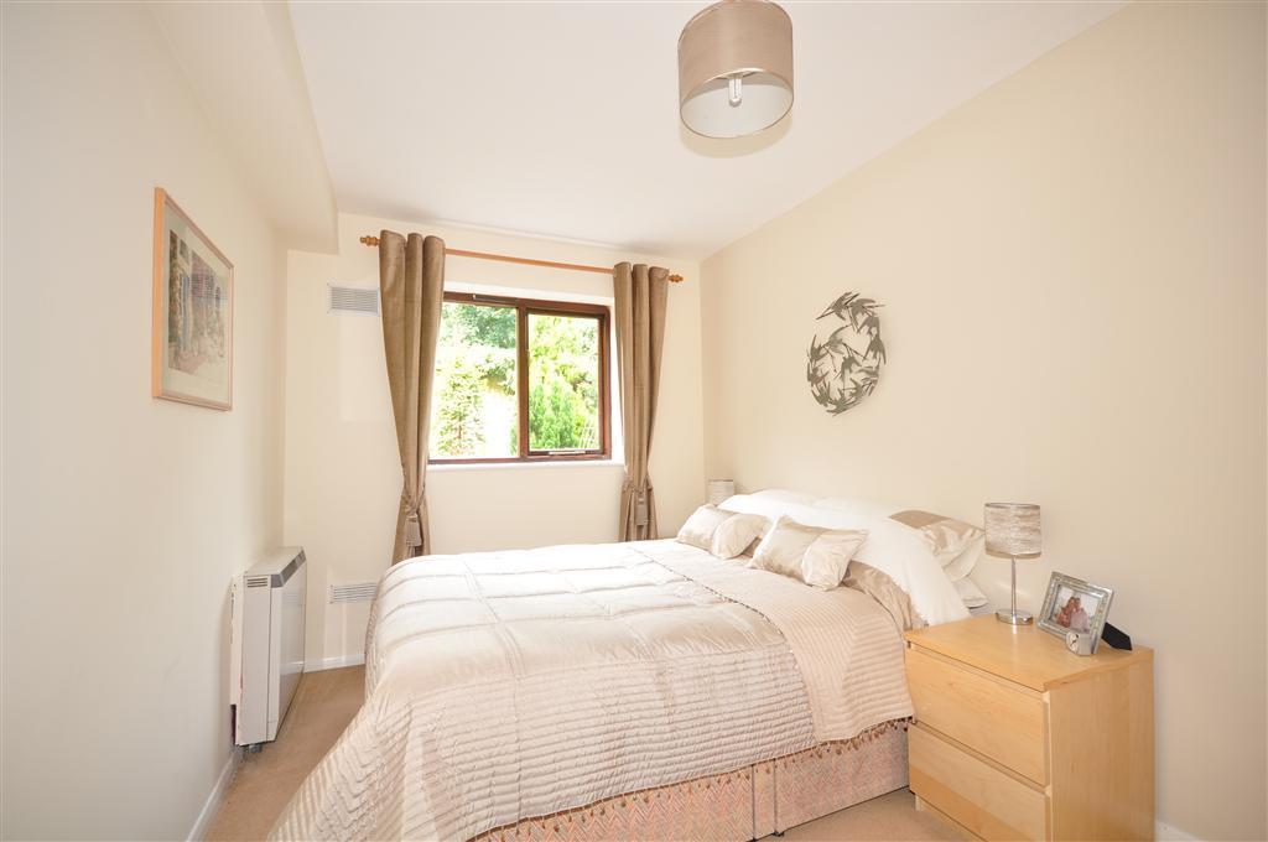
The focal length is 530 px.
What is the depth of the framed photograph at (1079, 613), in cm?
155.8
